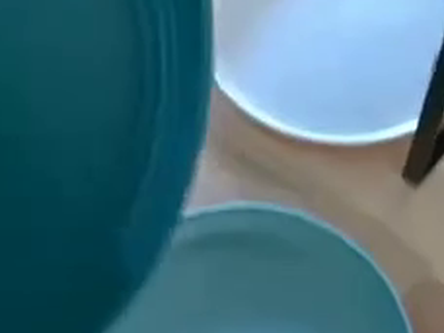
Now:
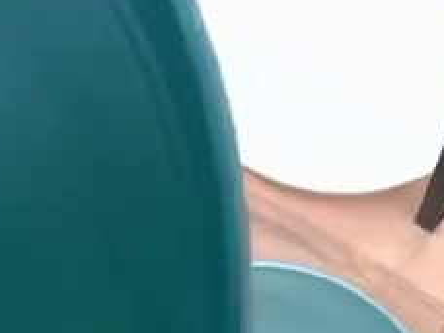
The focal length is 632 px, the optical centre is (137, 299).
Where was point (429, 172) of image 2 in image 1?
[414, 127]
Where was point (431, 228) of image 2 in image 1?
[415, 184]
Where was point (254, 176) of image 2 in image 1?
[251, 119]
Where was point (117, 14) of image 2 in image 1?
out of view
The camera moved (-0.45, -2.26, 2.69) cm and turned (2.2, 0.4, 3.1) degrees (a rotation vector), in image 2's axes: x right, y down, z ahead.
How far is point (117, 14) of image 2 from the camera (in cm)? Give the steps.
Match in image 1: out of view, so can't triangulate
Estimated depth ≈ 10.6 cm
